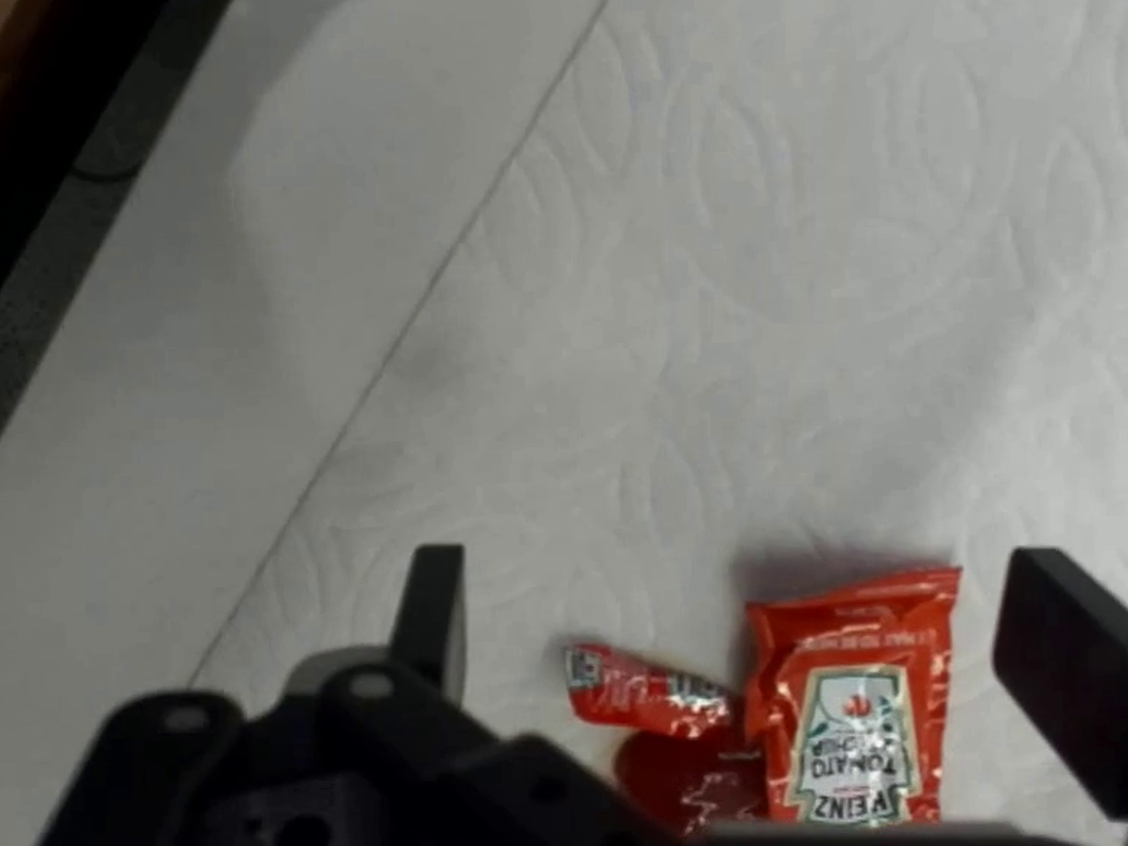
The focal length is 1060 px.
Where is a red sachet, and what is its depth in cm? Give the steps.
Pixel: (849, 683)
Opposite edges: (746, 697), (946, 697)
Span in pixels = 946 - 746 = 200 px
True span: about 3.7 cm
Depth = focal length * true span / span in pixels = 1060 * 3.7 / 200 = 19.6 cm
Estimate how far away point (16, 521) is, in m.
0.208
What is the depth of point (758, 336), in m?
0.187
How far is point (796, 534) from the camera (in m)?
0.193
